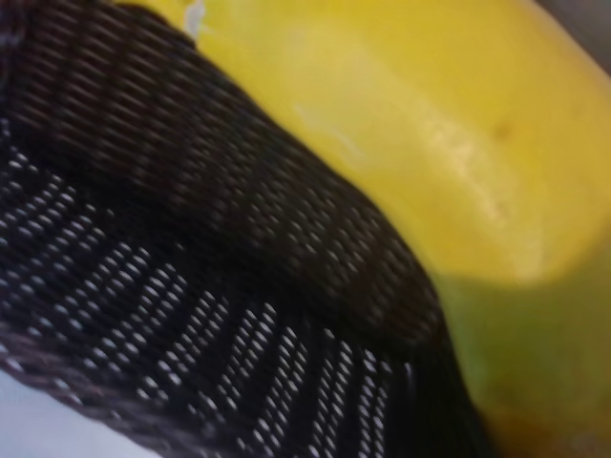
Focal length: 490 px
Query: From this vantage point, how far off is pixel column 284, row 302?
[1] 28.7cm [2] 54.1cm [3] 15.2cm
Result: 1
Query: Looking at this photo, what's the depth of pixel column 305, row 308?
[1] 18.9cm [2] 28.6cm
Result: 2
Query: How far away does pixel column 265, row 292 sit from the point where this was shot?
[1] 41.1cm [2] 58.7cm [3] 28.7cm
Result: 3
